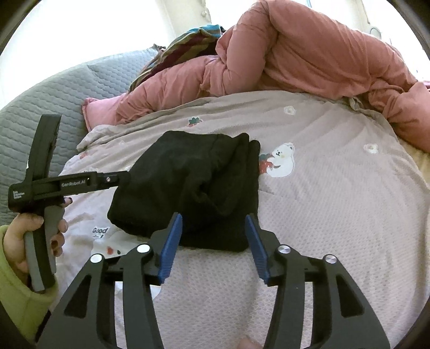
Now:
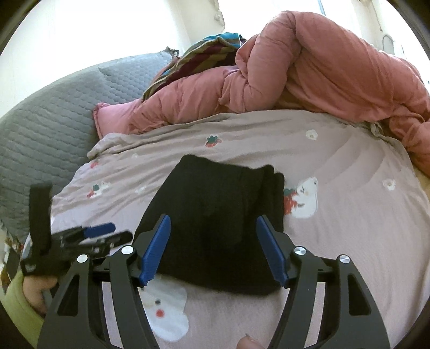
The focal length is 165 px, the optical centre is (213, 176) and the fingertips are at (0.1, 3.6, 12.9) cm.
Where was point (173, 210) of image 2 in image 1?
[149, 179]
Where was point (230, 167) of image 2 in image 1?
[205, 136]
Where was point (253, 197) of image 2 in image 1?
[225, 161]
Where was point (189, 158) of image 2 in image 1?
[169, 132]
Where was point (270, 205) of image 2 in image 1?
[243, 166]
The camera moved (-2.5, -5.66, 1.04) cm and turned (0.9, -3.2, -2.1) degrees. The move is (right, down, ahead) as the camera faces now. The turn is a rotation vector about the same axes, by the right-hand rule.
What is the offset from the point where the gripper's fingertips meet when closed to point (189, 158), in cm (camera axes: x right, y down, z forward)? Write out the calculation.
Match in image 1: (169, 132)
Lens distortion: too large to triangulate
Depth ≈ 34.7 cm
Right of the camera = (x − centre x) × depth ÷ focal length = (189 − 213) × 34.7 ÷ 165 = -5.0 cm
Down from the camera = (y − centre y) × depth ÷ focal length = (158 − 176) × 34.7 ÷ 165 = -3.8 cm
From the fingertips = (right, down, depth) − fingertips = (-5.0, -3.8, 34.7) − (0.1, 3.6, 12.9) = (-5.1, -7.4, 21.8) cm
Would the fingertips close on that exact spot? no
